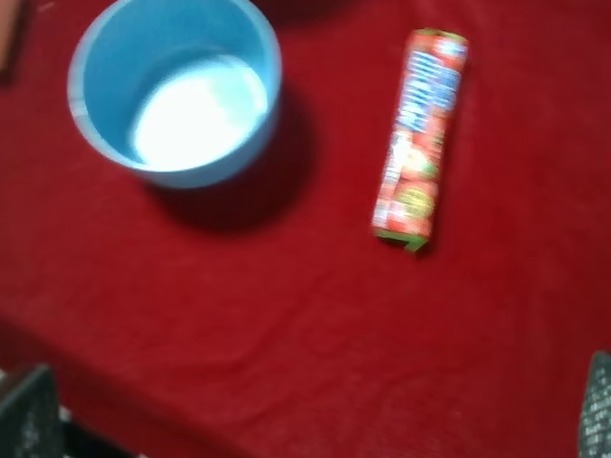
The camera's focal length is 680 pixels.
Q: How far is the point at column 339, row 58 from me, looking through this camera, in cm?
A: The camera is 43.8 centimeters from the point at column 339, row 58.
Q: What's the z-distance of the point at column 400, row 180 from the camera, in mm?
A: Maybe 398 millimeters.
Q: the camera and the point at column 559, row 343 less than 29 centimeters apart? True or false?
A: false
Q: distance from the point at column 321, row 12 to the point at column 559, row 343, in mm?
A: The distance is about 251 millimeters.
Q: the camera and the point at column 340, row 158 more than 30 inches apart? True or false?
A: false
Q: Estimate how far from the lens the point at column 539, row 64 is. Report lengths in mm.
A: The point at column 539, row 64 sits about 428 millimeters away.
